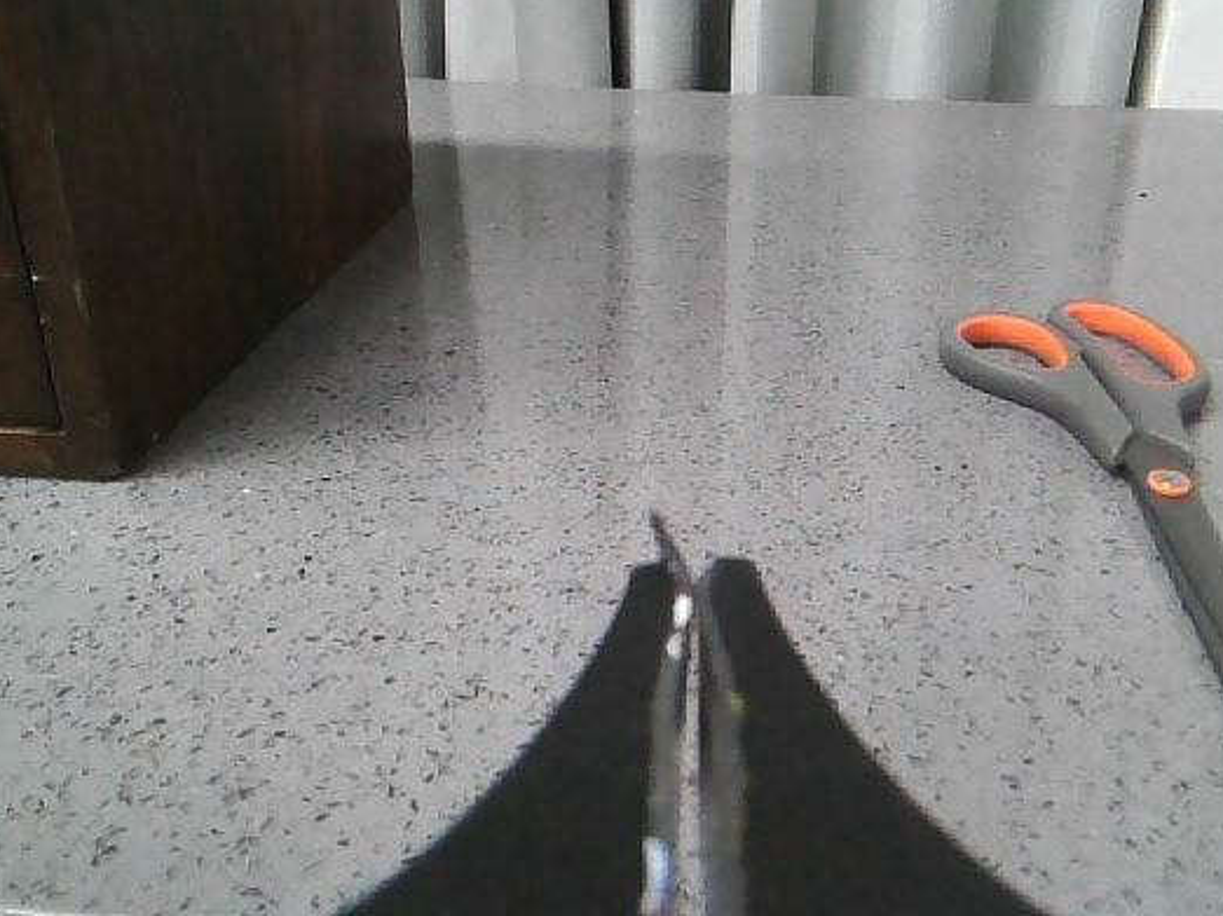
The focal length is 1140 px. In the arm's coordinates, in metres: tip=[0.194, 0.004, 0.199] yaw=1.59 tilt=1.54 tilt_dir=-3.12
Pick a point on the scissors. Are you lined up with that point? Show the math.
Scissors: at (1132, 432)
Spot straight below the gripper: below the image
Error right in the image ≈ 0.119 m
Error up in the image ≈ 0.189 m
Image right, in the arm's axes = (cos(yaw), sin(yaw)) = (cos(1.59), sin(1.59)) = (-0.019, 1.000)
Image up, in the arm's axes = (-sin(yaw), cos(yaw)) = (-1.000, -0.019)
Move = error right × image right + error up × image up = 0.119 × (-0.019, 1.000) + 0.189 × (-1.000, -0.019) = (-0.191, 0.115) m
Target = tip + move = (0.194, 0.004) + (-0.191, 0.115) = (0.003, 0.119) m
Distance to move = √((-0.191)² + 0.115²) = 0.223 m
Lined up (within 0.02 m)? 0.223 ≥ 0.02, so no
